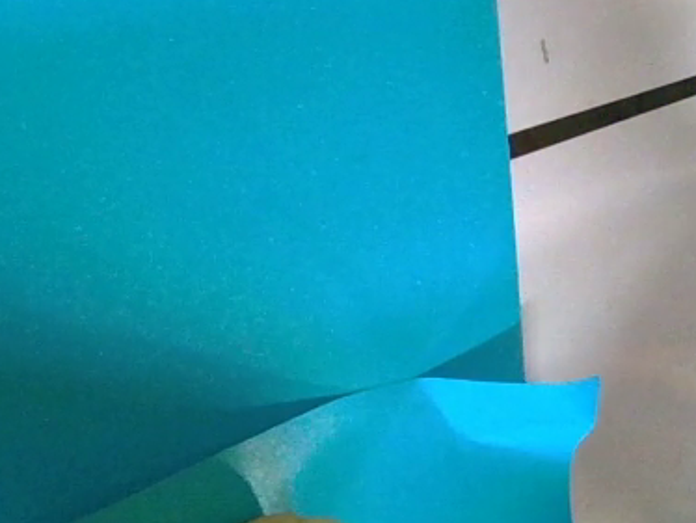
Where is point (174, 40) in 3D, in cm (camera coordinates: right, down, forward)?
(-2.0, -2.5, 8.2)

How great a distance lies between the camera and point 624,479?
0.491ft

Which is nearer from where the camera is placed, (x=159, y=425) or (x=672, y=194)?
(x=159, y=425)

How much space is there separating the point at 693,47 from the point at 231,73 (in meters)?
0.115

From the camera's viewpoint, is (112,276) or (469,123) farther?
(469,123)

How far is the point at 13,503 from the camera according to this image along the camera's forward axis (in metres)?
0.071

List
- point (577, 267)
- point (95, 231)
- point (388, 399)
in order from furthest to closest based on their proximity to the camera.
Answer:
point (577, 267) → point (388, 399) → point (95, 231)

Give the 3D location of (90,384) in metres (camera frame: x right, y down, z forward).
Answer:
(-0.028, 0.013, 0.076)

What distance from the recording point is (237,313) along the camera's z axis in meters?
0.088

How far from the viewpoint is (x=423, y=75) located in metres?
0.108

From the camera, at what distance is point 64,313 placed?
2.92 inches

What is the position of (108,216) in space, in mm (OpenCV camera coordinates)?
(-26, -5, 77)

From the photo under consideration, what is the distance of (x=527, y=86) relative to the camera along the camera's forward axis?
0.408 ft

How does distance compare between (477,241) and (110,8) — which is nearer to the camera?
(110,8)

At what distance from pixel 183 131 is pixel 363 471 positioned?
0.051 metres

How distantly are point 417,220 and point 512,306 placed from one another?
2.6 cm

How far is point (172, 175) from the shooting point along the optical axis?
0.082 meters

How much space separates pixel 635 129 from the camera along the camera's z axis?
147mm

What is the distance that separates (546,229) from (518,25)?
34 millimetres

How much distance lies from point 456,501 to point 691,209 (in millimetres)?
90

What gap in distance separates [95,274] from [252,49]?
0.033 m

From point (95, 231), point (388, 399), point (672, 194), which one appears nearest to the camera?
point (95, 231)

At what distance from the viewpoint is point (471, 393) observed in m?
0.112
